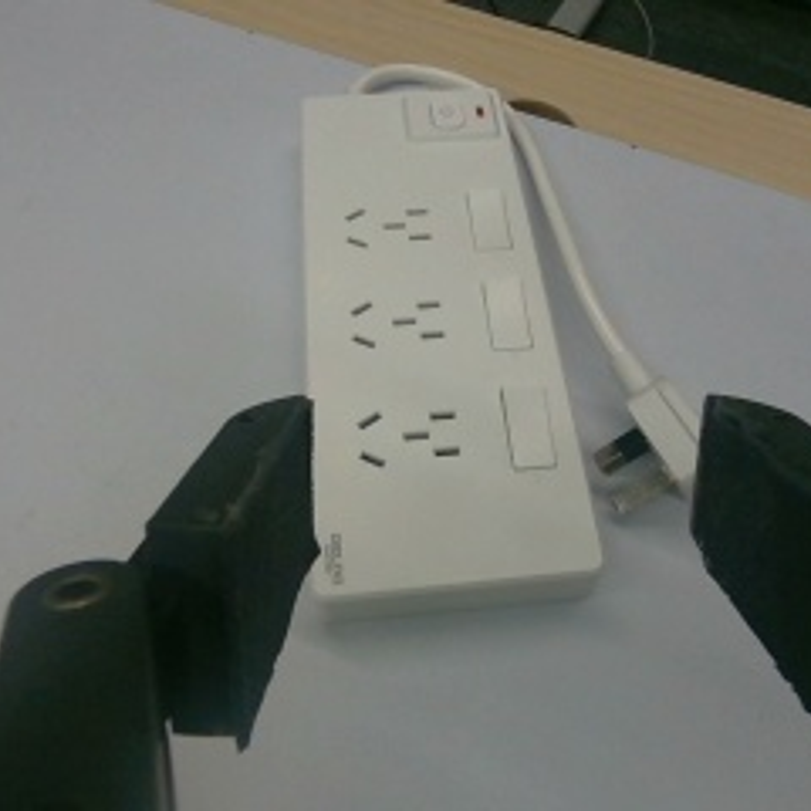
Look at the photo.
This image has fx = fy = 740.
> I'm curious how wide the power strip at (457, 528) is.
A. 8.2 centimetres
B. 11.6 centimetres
A
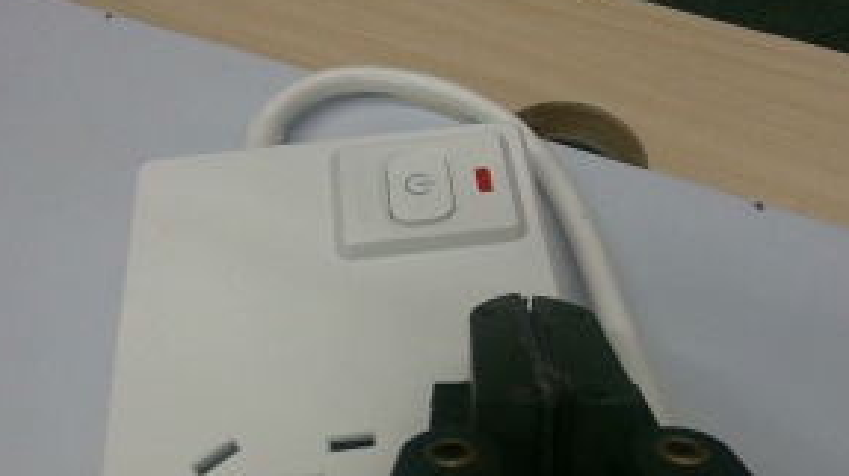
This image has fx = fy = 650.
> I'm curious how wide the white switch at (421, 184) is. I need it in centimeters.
1.3 centimetres
